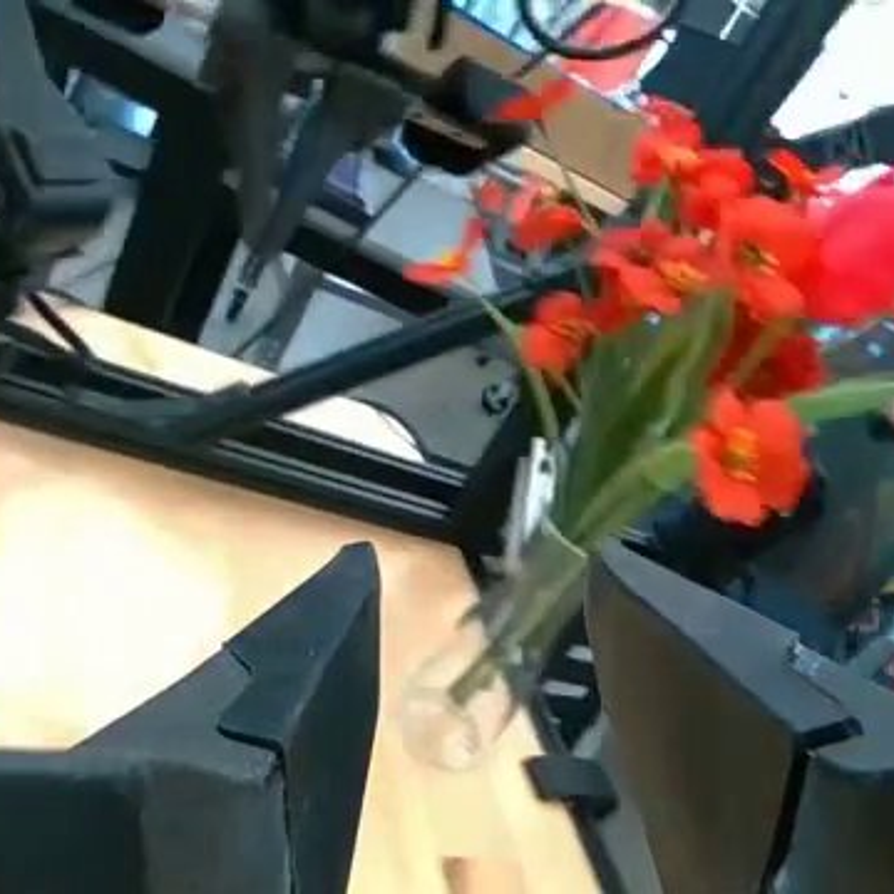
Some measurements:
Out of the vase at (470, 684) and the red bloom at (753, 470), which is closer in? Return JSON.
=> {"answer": "red bloom"}
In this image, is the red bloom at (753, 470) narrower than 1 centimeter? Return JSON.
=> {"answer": false}
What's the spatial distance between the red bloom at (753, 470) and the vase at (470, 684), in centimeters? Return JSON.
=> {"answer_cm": 23.6}
